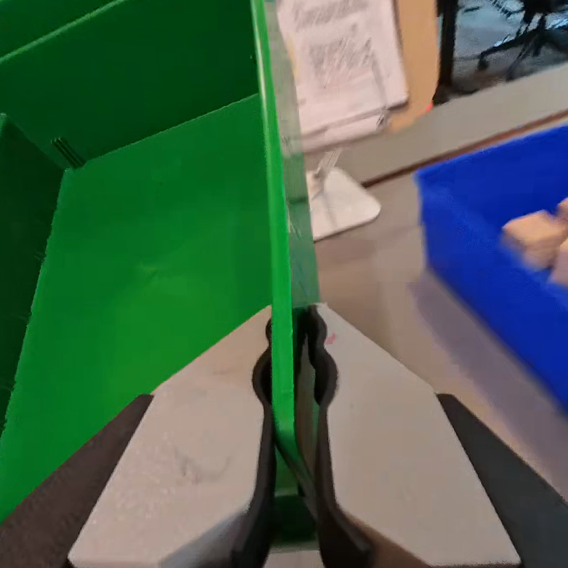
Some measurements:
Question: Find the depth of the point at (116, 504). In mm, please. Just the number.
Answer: 69

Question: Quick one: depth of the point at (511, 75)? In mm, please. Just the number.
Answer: 2982

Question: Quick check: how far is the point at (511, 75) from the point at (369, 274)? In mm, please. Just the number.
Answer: 3061

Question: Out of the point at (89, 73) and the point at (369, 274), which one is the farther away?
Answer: point at (369, 274)

